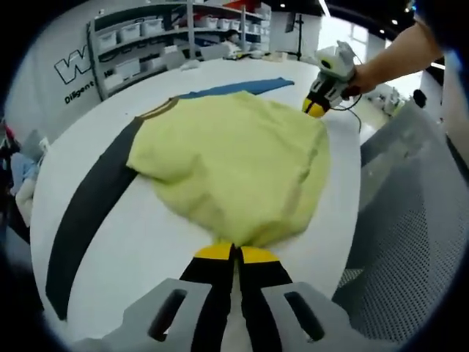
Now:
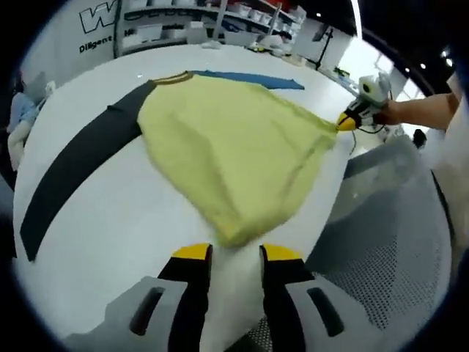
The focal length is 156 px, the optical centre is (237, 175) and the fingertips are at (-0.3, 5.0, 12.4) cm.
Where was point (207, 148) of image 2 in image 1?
[205, 171]
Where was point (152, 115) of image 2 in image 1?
[145, 151]
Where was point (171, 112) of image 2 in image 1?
[163, 144]
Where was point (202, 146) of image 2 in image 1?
[200, 170]
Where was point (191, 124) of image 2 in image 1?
[184, 150]
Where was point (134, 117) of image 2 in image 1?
[127, 158]
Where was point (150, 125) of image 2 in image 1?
[146, 162]
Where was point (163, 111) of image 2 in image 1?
[155, 145]
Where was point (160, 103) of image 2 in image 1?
[150, 137]
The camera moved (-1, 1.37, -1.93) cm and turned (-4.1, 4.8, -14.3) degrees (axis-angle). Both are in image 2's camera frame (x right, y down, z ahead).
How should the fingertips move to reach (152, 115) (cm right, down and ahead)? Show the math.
Same point in image 1: (145, 151)
Lens distortion: too large to triangulate
Estimated depth ≈ 21.7 cm
Right of the camera ≈ -14.1 cm
Down from the camera ≈ -9.9 cm
From the fingertips = (right, down, depth) - fingertips = (-14.1, -9.9, 21.7) - (-0.3, 5.0, 12.4) = (-13.8, -14.9, 9.3) cm
If I closed now, would that point be between the fingertips? no
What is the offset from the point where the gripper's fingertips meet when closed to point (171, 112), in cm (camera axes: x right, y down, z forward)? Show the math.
Same point in image 1: (163, 144)
Lens distortion: too large to triangulate
Estimated depth ≈ 23.2 cm
Right of the camera ≈ -11.1 cm
Down from the camera ≈ -10.6 cm
From the fingertips = (right, down, depth) - fingertips = (-11.1, -10.6, 23.2) - (-0.3, 5.0, 12.4) = (-10.8, -15.6, 10.8) cm
If I closed now, would that point be between the fingertips? no
